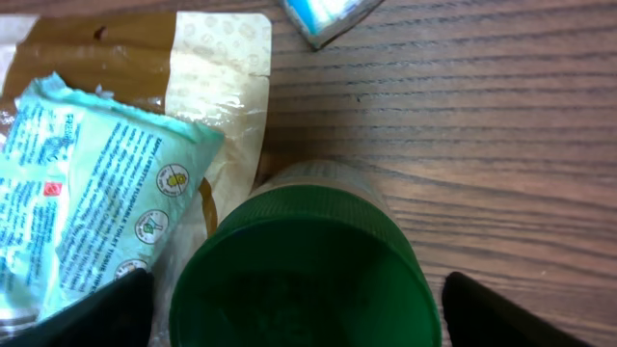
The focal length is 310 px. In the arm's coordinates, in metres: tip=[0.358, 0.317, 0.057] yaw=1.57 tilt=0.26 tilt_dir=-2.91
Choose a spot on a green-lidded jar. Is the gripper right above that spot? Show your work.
Green-lidded jar: at (303, 278)
Going straight down, the gripper lands at: (305, 286)
Offset right in the picture ≈ 0.001 m
Offset up in the picture ≈ 0.015 m
Picture right, in the arm's axes = (cos(yaw), sin(yaw)) = (cos(1.57), sin(1.57)) = (0.001, 1.000)
Picture up, in the arm's axes = (-sin(yaw), cos(yaw)) = (-1.000, 0.001)
Move = offset right * picture right + offset up * picture up = 0.001 * (0.001, 1.000) + 0.015 * (-1.000, 0.001) = (-0.015, 0.001) m
New position = tip + move = (0.358, 0.317) + (-0.015, 0.001) = (0.343, 0.318) m
Length of the move = sqrt((-0.015)^2 + 0.001^2) = 0.015 m
Lined up (within 0.02 m)? 0.015 < 0.02, so yes
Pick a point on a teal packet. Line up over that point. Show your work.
Teal packet: at (129, 155)
Going straight down, the gripper lands at: (305, 286)
Offset right in the picture ≈ -0.068 m
Offset up in the picture ≈ 0.037 m
Picture right, in the arm's axes = (cos(yaw), sin(yaw)) = (cos(1.57), sin(1.57)) = (0.001, 1.000)
Picture up, in the arm's axes = (-sin(yaw), cos(yaw)) = (-1.000, 0.001)
Move = offset right * picture right + offset up * picture up = -0.068 * (0.001, 1.000) + 0.037 * (-1.000, 0.001) = (-0.037, -0.068) m
New position = tip + move = (0.358, 0.317) + (-0.037, -0.068) = (0.321, 0.249) m
Length of the move = sqrt((-0.037)^2 + (-0.068)^2) = 0.077 m
Lined up already (within 0.02 m)? 0.077 >= 0.02, so no
